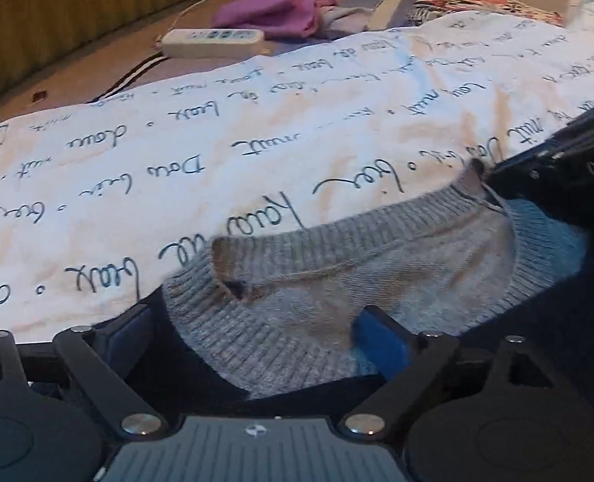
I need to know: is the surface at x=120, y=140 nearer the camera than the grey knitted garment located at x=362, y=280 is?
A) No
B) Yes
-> A
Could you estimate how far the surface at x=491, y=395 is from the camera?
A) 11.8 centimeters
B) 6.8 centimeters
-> B
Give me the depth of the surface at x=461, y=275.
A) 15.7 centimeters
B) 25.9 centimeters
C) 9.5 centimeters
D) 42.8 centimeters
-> A
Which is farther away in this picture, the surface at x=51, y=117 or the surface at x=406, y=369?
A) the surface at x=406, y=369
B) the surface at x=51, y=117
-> B
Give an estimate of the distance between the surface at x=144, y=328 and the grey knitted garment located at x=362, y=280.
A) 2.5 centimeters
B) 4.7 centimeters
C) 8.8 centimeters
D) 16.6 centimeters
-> C
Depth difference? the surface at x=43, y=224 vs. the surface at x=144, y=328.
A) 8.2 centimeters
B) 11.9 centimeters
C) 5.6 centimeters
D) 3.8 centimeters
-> C
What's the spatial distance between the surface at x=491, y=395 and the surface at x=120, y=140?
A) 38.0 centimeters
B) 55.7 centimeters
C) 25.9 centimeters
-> C
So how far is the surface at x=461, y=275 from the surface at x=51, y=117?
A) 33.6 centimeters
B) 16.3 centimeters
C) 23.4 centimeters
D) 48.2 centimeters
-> A
